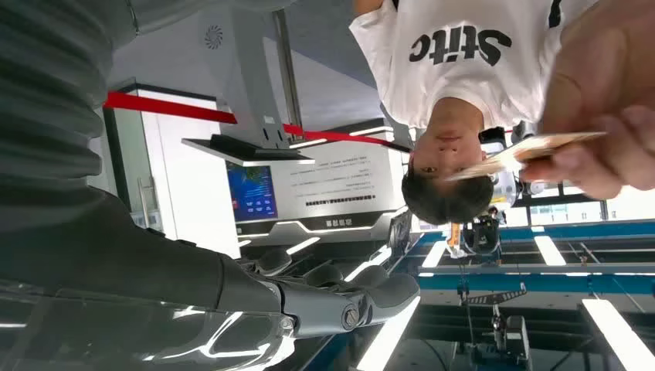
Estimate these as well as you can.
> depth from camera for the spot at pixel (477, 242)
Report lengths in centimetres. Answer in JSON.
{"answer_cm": 193.6}
